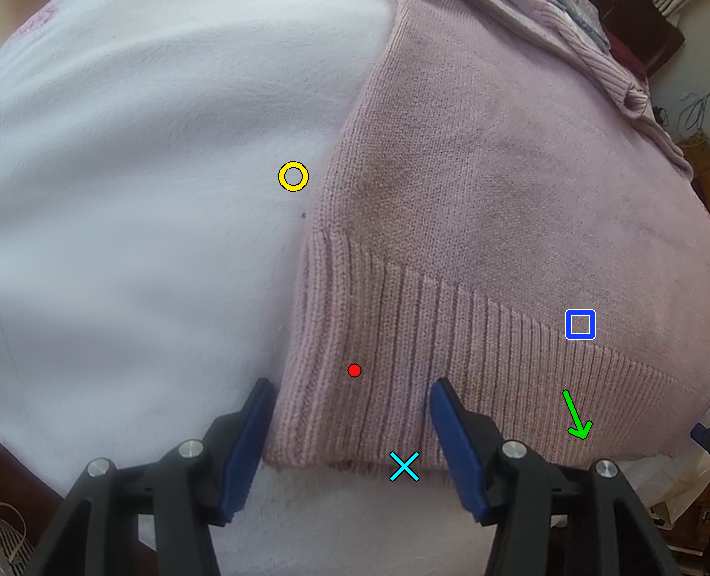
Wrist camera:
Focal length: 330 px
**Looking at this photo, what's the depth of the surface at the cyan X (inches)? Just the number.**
4.8

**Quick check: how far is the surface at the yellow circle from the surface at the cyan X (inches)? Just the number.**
5.2

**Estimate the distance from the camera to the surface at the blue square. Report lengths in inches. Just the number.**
6.1

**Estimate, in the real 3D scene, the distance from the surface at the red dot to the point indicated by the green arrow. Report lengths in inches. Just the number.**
5.7

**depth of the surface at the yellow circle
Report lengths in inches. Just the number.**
5.5

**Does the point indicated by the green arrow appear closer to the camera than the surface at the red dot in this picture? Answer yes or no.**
no

